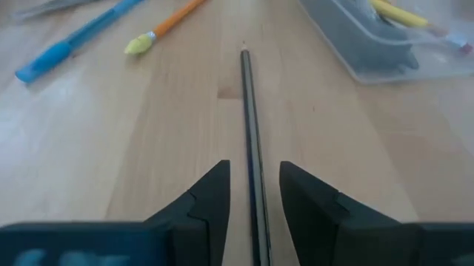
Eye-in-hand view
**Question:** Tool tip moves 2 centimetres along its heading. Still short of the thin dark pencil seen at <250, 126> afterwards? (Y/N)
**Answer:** Y

